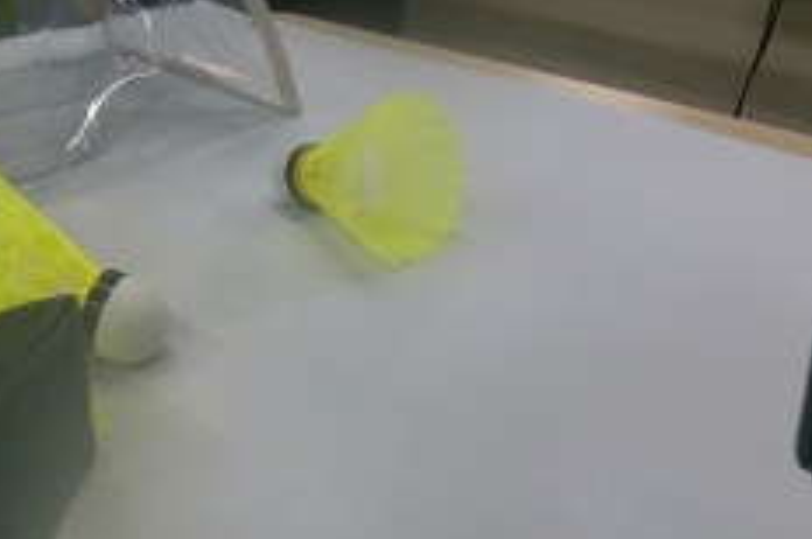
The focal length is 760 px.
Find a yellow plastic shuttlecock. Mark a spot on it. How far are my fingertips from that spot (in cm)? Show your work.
Where the fingertips would meet: at (437, 316), depth ≈ 11.2 cm
Yellow plastic shuttlecock: at (379, 176), depth ≈ 32.3 cm
Ahead = object depth - fingertip depth = 32.3 - 11.2 = 21.1 cm
Right of the fingertips ≈ -0.8 cm
Down from the fingertips ≈ -4.7 cm
Straight-line distance = sqrt(ahead^2 + right^2 + down^2) = sqrt(21.1^2 + (-0.8)^2 + (-4.7)^2) = 21.6 cm
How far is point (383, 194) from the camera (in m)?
0.32
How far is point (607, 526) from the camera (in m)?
0.19
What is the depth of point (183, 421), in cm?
21.6
